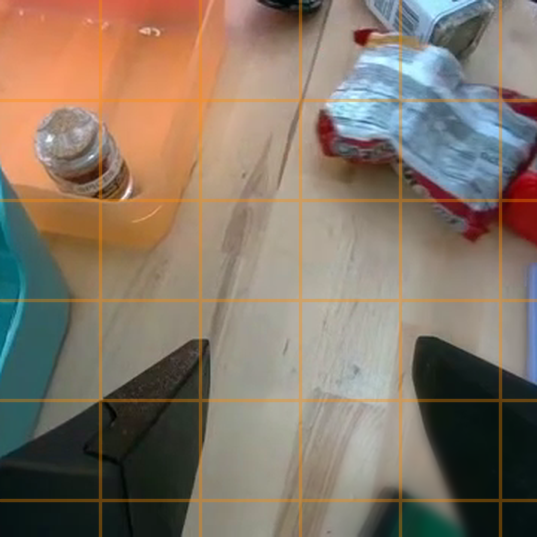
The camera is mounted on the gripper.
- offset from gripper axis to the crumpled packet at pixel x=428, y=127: Right by 8cm, then up by 4cm.
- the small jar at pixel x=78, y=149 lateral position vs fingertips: Left by 11cm.
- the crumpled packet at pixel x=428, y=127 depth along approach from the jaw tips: 19cm.
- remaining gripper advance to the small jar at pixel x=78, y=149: 15cm.
